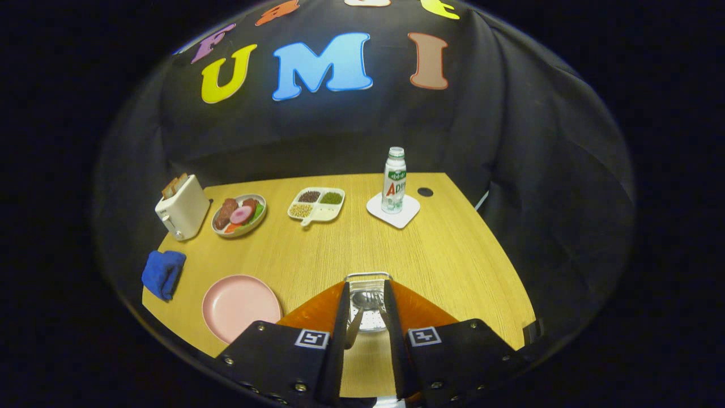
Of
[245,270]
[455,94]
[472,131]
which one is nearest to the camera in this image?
[245,270]

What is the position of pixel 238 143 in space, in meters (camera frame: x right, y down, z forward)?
(-0.484, -0.280, 0.508)

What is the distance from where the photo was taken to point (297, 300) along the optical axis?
11.45 inches

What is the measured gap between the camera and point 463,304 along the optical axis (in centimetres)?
28.3

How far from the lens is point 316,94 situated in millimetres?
439

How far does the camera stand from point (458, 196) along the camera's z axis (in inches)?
23.49

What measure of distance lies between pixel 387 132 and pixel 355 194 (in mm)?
262

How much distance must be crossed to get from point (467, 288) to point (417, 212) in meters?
0.28

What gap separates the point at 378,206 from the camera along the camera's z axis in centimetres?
52.5

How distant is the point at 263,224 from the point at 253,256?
0.413ft

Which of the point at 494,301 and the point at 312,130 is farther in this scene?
the point at 312,130

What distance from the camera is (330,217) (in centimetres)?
48.0

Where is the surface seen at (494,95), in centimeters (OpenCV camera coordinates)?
(43.5, -44.6, 38.0)

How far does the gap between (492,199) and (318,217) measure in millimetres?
659

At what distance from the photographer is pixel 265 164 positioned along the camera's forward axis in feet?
1.97

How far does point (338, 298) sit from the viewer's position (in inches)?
4.32

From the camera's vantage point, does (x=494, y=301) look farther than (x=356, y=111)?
No
